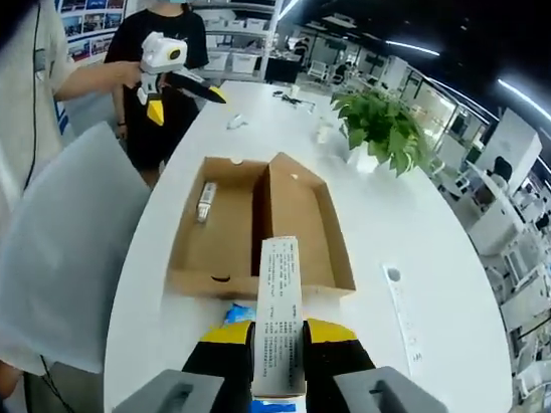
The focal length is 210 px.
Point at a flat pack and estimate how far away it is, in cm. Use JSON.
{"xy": [279, 314], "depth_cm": 12.0}
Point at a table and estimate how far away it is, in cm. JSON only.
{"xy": [407, 251], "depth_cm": 51.4}
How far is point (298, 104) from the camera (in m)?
1.11
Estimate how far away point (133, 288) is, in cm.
31.1
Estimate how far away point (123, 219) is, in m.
0.37
